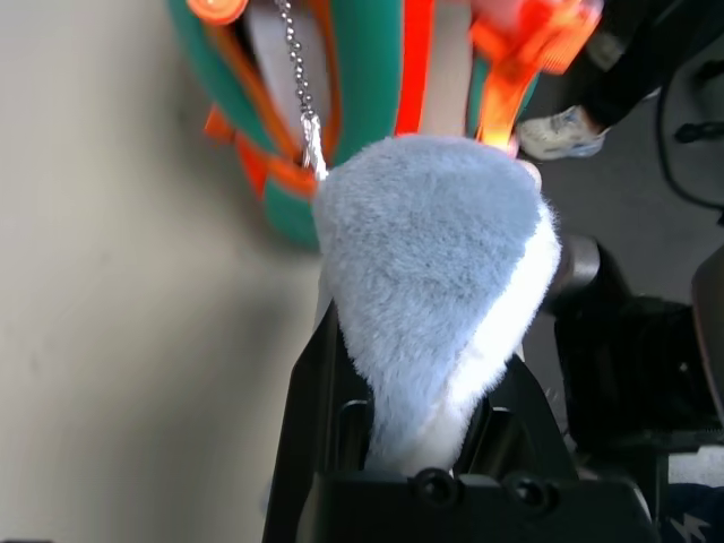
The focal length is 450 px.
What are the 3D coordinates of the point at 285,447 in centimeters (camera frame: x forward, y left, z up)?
(7.7, 1.3, -3.0)

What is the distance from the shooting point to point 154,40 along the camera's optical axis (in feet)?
1.047

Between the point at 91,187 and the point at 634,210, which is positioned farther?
the point at 634,210

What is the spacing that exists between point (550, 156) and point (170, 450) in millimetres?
1383

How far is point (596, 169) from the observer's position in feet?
4.842

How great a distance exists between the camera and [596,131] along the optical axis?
49.45 inches

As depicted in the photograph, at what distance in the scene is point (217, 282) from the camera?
0.906ft

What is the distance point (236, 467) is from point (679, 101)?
77.80 inches

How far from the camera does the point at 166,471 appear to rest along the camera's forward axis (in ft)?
0.793

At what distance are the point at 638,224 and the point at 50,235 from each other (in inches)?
63.04

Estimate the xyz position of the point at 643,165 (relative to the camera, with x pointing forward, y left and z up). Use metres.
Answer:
(1.506, -0.955, 0.369)

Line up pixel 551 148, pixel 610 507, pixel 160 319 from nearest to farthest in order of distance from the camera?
pixel 610 507, pixel 160 319, pixel 551 148

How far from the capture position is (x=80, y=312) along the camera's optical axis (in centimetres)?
26.5

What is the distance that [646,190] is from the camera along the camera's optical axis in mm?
1480

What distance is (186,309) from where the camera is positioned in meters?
0.270

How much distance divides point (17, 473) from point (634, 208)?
1.655m

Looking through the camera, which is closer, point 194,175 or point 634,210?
point 194,175

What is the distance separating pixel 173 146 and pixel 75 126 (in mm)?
67

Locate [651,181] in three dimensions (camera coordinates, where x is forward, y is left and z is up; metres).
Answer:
(1.492, -0.972, 0.312)

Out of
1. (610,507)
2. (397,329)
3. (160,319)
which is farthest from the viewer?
(160,319)

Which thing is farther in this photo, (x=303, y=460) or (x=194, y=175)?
(x=194, y=175)

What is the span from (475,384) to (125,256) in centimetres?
25.6

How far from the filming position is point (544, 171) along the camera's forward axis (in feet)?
4.747
